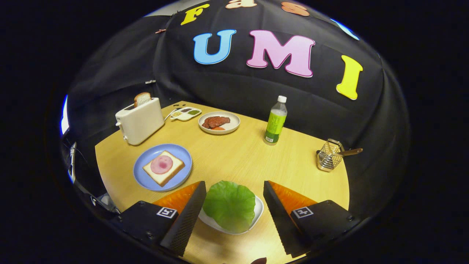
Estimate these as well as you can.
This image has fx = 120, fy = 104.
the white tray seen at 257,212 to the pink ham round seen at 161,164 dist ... 32.0 cm
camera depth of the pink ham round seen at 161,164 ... 31.2 cm
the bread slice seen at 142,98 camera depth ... 37.8 cm
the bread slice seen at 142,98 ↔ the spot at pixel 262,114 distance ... 66.6 cm
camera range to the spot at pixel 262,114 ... 71.3 cm
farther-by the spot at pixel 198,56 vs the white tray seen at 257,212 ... 37.3 cm
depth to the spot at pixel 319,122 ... 58.7 cm
